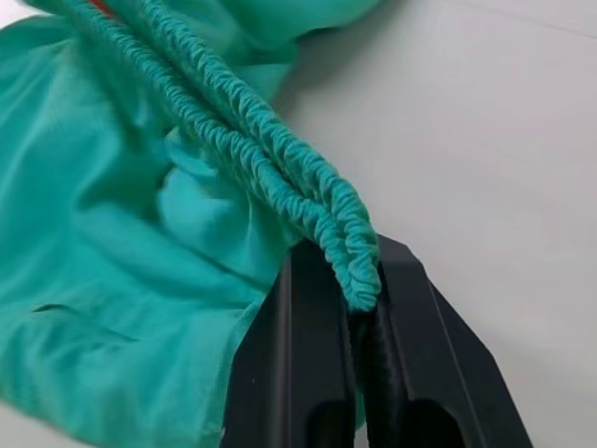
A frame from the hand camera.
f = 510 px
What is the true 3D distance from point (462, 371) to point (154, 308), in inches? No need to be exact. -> 6
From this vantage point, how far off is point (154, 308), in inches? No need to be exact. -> 7
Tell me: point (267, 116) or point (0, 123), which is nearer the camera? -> point (267, 116)
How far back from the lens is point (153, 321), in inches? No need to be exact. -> 7
